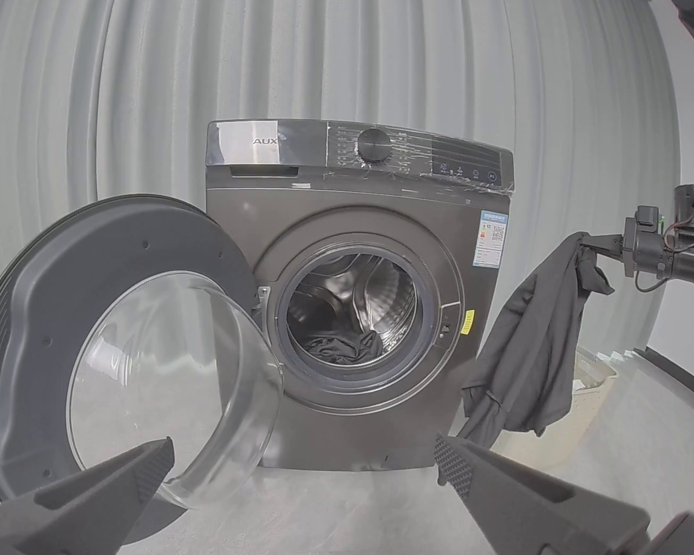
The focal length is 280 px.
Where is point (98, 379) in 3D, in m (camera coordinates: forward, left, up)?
(0.178, 0.223, -0.091)

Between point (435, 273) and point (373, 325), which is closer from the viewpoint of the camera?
point (435, 273)

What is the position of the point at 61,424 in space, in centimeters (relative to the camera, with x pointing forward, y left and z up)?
(13.8, 24.0, -12.4)

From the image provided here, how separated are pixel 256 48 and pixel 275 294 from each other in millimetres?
937

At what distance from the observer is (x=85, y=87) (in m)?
0.670

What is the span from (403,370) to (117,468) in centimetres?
60.2

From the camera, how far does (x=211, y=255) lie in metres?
0.346

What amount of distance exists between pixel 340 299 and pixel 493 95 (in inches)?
41.76

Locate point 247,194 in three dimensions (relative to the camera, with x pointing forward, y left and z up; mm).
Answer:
(466, 174, 151)

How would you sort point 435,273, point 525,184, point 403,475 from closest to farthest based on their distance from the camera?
point 435,273 < point 403,475 < point 525,184

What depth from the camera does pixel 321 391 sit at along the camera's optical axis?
0.588 m

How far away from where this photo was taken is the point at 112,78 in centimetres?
69.3

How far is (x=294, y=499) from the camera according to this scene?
1.852 ft

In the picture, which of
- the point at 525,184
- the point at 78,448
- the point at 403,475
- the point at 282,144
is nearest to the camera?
the point at 78,448

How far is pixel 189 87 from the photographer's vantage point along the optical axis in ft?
2.564

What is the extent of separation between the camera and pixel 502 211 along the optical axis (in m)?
0.533

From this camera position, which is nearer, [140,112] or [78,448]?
[78,448]

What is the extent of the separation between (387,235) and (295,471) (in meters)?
0.665

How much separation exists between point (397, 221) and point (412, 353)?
11.23 inches

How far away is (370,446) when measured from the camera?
64.8cm

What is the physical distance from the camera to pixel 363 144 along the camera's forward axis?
1.492ft

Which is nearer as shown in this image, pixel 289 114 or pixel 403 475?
pixel 403 475

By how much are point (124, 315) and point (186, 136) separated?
91.8 centimetres
